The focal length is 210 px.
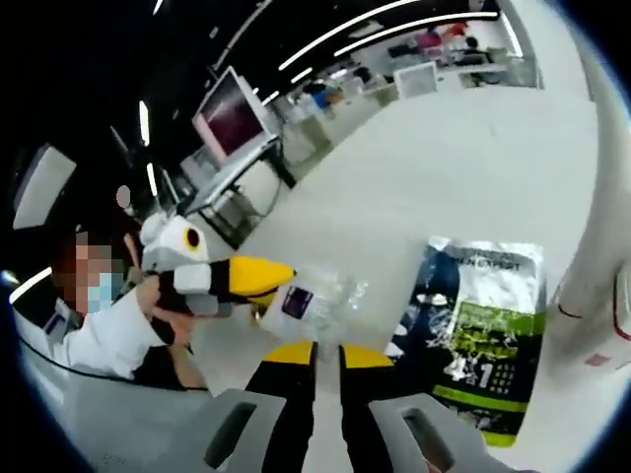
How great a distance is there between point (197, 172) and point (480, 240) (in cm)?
462.3

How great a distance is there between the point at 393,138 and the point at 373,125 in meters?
0.221

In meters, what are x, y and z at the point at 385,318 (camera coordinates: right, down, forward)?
(0.046, 0.059, 0.160)

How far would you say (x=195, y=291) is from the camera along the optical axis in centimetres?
13.3

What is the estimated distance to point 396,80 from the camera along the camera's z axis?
109.8cm

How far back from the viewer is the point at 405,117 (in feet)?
1.708

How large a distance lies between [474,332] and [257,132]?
587 millimetres

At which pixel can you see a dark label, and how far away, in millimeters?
[295, 302], 141 millimeters

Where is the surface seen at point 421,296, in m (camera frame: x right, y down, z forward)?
(0.075, 0.040, 0.153)

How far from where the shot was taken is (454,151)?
0.275 meters

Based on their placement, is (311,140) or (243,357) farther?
(311,140)

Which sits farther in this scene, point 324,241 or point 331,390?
point 324,241

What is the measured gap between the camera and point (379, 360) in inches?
3.42

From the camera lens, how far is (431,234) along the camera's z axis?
0.638 feet

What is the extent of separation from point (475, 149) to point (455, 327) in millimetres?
291

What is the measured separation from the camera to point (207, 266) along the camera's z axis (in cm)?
14.0

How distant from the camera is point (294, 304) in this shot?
0.459 ft

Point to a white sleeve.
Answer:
[108, 335]

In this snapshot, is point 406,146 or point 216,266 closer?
point 216,266
